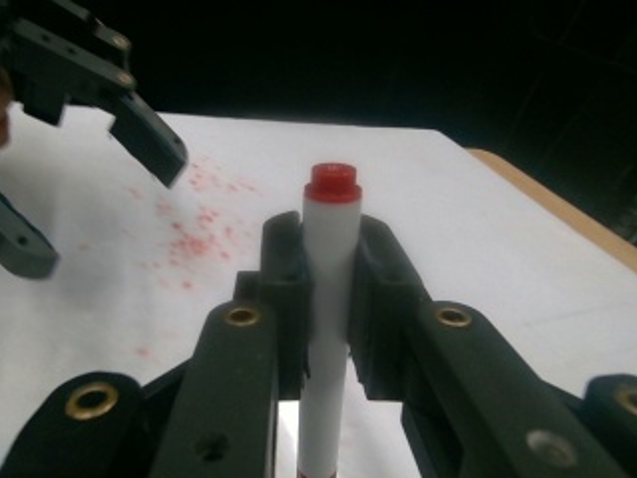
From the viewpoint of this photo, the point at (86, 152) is 287 millimeters away.
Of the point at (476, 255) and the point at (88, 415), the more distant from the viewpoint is the point at (476, 255).
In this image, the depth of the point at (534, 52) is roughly 1285 millimeters.
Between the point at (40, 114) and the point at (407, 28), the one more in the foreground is the point at (40, 114).
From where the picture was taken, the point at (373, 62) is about 1285 millimeters away.
